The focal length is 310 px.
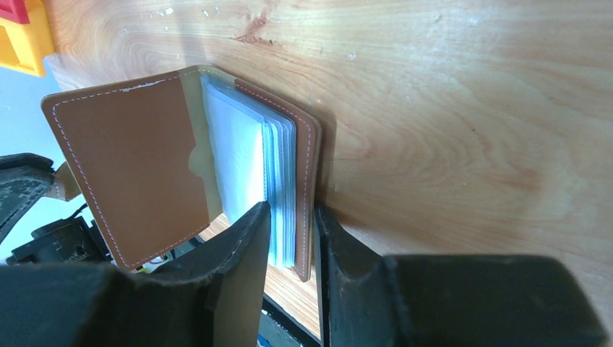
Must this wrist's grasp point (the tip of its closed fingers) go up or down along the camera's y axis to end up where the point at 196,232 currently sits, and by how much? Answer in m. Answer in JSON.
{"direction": "down", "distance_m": 0.020}

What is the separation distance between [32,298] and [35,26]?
0.483 m

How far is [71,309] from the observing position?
3.1 cm

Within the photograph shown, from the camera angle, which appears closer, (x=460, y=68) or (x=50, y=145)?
(x=460, y=68)

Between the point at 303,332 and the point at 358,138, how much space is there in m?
0.196

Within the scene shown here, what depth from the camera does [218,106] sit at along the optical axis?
0.154m

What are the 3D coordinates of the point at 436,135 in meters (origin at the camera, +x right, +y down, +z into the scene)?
(0.040, -0.011, 0.093)

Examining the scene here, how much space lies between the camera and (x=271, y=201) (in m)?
0.147

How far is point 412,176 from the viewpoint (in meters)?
0.106

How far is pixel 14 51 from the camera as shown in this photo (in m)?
0.413

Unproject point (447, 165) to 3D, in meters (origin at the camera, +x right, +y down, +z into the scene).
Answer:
(0.044, -0.002, 0.094)

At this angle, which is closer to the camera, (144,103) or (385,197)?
(385,197)

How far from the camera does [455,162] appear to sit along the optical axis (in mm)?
92

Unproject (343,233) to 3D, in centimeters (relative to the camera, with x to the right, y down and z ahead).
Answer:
(1.3, 2.0, 10.1)

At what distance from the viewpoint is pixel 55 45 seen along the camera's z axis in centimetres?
42.2

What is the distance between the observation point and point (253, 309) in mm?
104

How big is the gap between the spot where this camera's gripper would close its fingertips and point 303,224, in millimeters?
9

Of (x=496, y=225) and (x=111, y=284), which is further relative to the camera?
(x=496, y=225)

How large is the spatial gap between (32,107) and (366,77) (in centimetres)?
72.7

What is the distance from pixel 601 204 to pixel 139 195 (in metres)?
0.179

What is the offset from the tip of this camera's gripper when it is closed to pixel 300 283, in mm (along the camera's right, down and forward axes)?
(4, 55, 53)

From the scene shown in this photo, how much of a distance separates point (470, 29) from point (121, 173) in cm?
15.4

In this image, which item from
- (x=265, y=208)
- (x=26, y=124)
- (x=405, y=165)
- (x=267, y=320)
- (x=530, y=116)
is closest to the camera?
(x=530, y=116)

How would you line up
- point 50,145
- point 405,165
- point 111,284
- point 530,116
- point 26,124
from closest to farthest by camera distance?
point 111,284
point 530,116
point 405,165
point 26,124
point 50,145

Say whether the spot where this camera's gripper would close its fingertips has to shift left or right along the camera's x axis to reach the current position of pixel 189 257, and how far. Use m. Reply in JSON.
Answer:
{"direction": "left", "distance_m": 0.024}

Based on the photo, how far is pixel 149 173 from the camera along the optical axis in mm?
160
